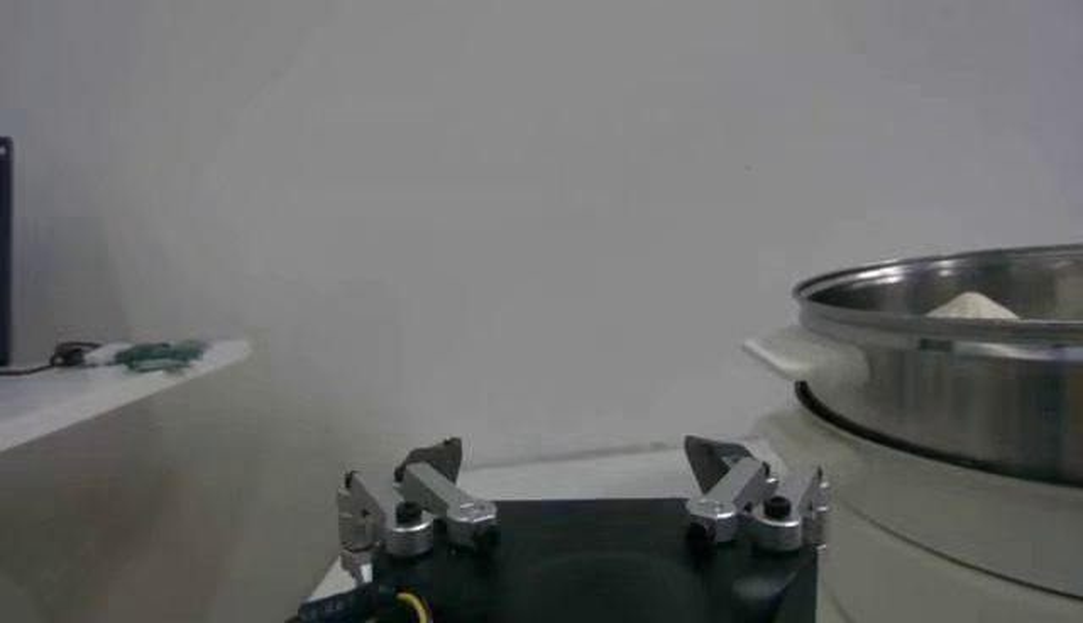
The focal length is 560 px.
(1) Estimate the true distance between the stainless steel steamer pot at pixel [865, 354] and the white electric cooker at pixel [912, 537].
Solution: Around 4.0 inches
